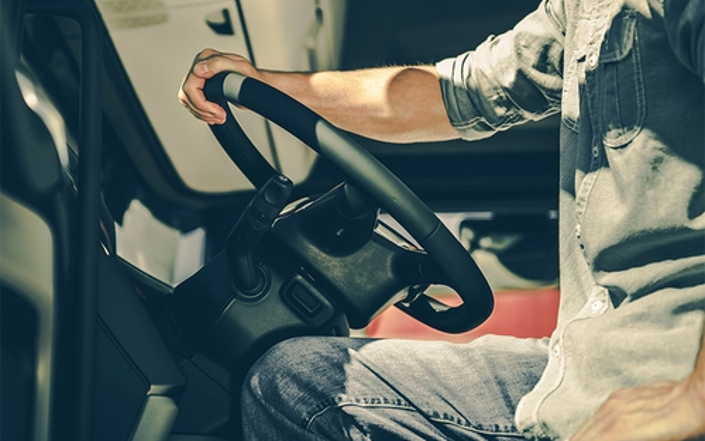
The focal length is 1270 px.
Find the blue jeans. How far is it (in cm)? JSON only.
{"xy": [389, 389], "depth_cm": 160.2}
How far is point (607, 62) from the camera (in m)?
1.650
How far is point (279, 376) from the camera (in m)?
1.560
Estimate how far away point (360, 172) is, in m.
1.574
